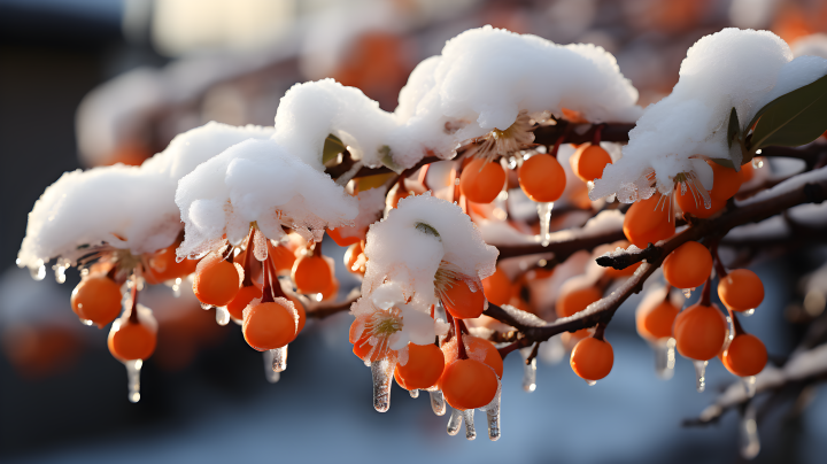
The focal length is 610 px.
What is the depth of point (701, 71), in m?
0.096
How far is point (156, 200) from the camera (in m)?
0.107
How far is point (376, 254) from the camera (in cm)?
8.9
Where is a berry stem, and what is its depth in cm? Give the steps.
Location: (134, 298)
Edges: (133, 323), (136, 268)
Size in the image = sqrt((136 - 133)**2 + (323 - 268)**2) = 55 px
Actual size ~ 1.0 cm
Depth = focal length * actual size / size in the image = 610 * 1.0 / 55 = 11.1 cm
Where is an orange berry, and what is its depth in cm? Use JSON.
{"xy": [476, 353], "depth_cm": 9.5}
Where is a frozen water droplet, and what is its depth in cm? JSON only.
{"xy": [381, 385], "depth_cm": 9.2}
